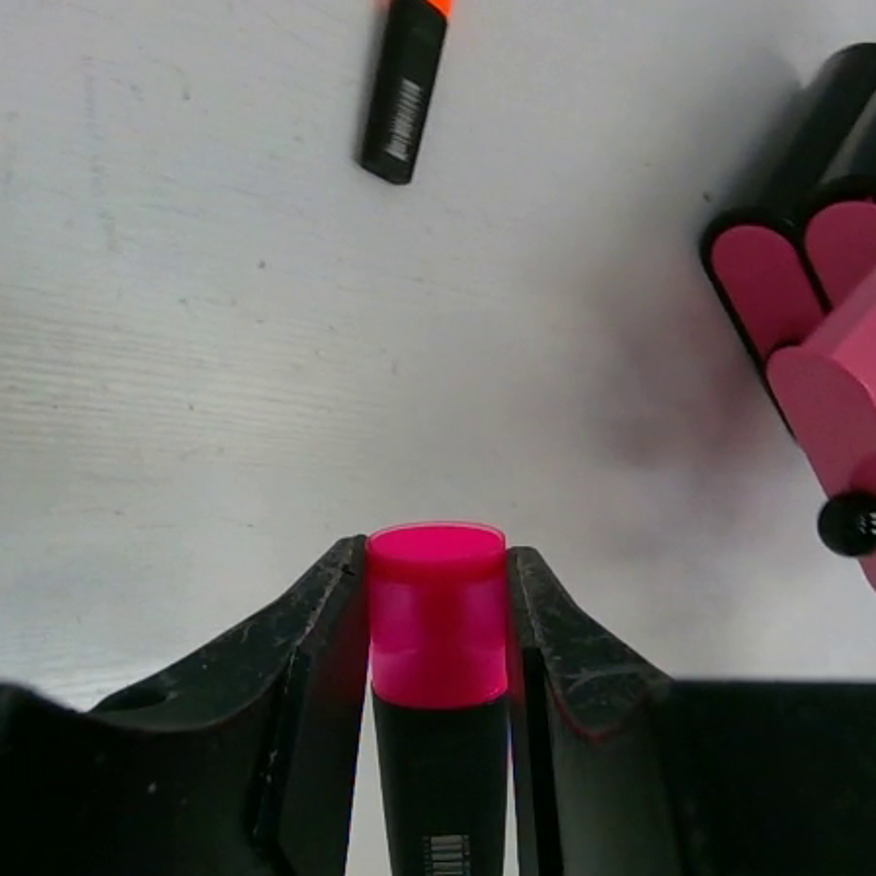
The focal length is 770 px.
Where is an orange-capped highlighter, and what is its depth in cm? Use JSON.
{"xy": [414, 34], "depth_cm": 31.2}
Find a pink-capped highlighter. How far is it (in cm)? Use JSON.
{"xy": [436, 576], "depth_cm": 13.6}
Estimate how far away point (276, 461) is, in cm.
29.3
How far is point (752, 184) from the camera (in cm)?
44.7
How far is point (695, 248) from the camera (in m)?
0.454
